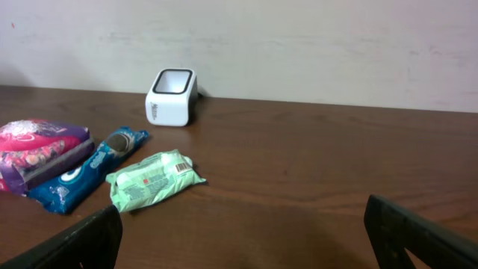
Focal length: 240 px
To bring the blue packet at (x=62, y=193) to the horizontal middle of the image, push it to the right.
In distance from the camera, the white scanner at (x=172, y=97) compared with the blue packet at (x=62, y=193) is farther.
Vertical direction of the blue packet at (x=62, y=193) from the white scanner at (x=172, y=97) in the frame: down
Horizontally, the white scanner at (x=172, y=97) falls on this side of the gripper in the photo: left
